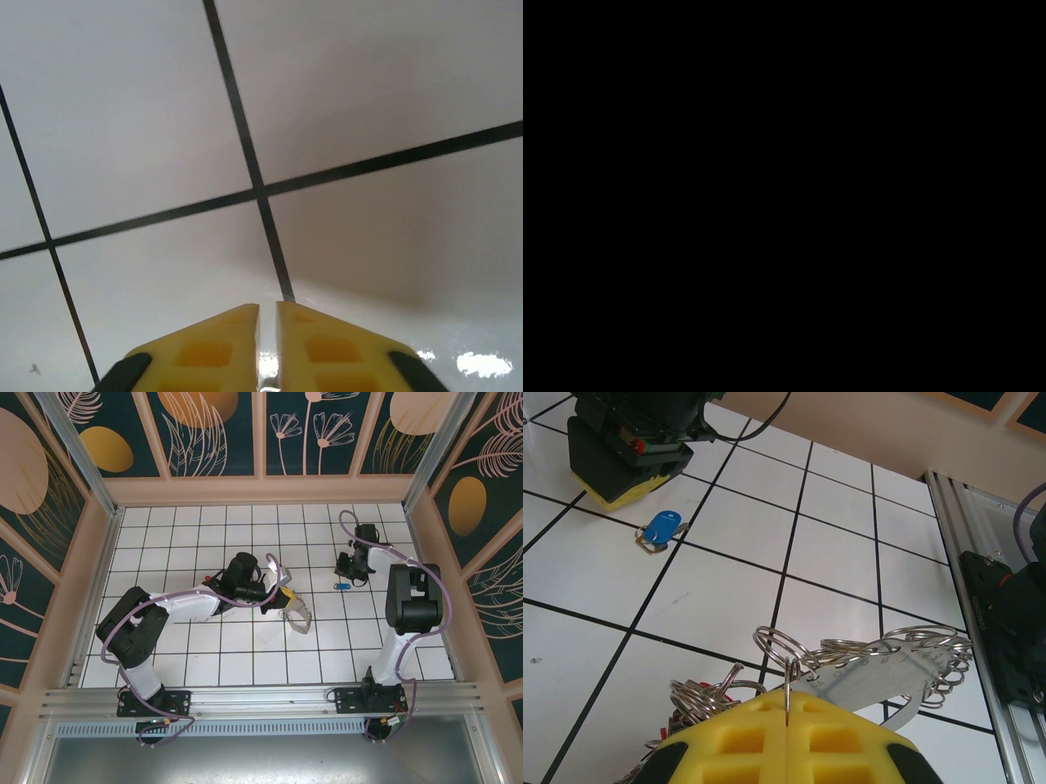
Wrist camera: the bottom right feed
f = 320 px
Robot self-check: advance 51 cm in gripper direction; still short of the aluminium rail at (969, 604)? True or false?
false
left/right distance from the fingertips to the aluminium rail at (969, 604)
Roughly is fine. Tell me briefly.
Around 21 cm to the right.
